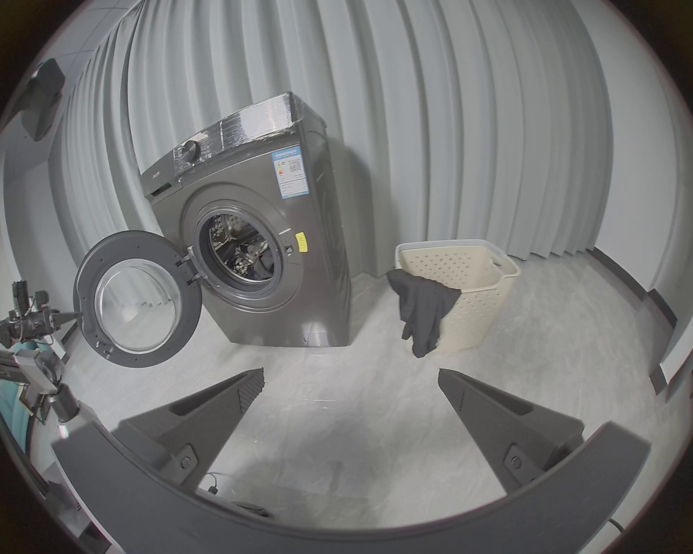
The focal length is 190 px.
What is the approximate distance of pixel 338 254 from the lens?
2.184ft

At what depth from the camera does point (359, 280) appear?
3.714 ft

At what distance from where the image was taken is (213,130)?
31.9 cm

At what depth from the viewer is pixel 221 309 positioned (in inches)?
26.43

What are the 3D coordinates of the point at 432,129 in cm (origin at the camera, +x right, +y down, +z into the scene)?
(40.6, -69.8, 70.0)

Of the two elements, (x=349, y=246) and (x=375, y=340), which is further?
(x=349, y=246)

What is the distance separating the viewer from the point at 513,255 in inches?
40.85

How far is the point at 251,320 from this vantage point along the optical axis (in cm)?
68.9

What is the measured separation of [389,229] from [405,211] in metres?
0.134

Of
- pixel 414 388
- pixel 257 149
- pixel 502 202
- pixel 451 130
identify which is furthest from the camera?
pixel 502 202

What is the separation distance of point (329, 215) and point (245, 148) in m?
0.307

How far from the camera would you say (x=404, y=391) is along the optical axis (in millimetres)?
561

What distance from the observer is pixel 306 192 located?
0.408m

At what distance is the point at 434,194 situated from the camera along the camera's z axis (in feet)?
2.889

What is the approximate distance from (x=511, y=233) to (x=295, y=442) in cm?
146.2

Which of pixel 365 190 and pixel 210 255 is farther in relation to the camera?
pixel 365 190

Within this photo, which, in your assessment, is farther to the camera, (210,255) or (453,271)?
(453,271)

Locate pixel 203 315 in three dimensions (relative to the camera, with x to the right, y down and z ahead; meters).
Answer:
(-0.956, 0.263, 1.049)

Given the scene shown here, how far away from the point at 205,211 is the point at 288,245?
0.908ft

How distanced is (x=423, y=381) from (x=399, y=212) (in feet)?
2.657

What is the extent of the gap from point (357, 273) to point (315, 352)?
22.31 inches

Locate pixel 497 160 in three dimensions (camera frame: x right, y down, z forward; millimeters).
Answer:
(811, -627, 740)

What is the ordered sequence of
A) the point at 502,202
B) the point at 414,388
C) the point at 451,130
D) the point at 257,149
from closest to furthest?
the point at 257,149 → the point at 414,388 → the point at 451,130 → the point at 502,202
